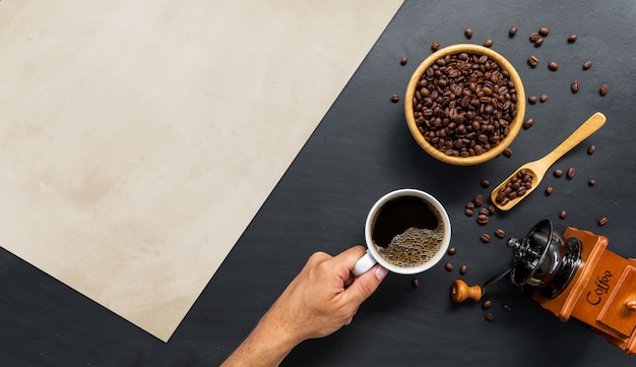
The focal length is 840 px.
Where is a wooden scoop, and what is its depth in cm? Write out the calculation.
Pixel: (550, 160)
Endpoints: (495, 205), (603, 115)
Span in pixels = sqrt((603 - 495)**2 + (205 - 115)**2) = 141 px
Actual span ~ 15.1 cm
Distance from the camera = focal length * actual span / span in pixels = 840 * 15.1 / 141 = 90.0 cm
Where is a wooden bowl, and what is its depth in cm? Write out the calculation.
Pixel: (511, 125)
Endpoints: (404, 110), (524, 101)
Span in pixels = sqrt((524 - 404)**2 + (110 - 101)**2) = 120 px
Actual span ~ 12.2 cm
Distance from the camera = focal length * actual span / span in pixels = 840 * 12.2 / 120 = 85.4 cm
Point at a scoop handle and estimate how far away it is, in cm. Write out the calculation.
Pixel: (575, 138)
Endpoints: (544, 164), (605, 115)
Span in pixels = sqrt((605 - 544)**2 + (164 - 115)**2) = 78 px
Actual span ~ 8.3 cm
Distance from the camera = focal length * actual span / span in pixels = 840 * 8.3 / 78 = 89.4 cm
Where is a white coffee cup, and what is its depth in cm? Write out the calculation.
Pixel: (374, 250)
Endpoints: (353, 271), (443, 206)
Span in pixels = sqrt((443 - 353)**2 + (271 - 206)**2) = 111 px
Actual span ~ 10.7 cm
Distance from the camera = focal length * actual span / span in pixels = 840 * 10.7 / 111 = 81.0 cm
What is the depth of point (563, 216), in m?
0.918
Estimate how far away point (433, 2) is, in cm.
92.0
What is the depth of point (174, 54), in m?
0.927
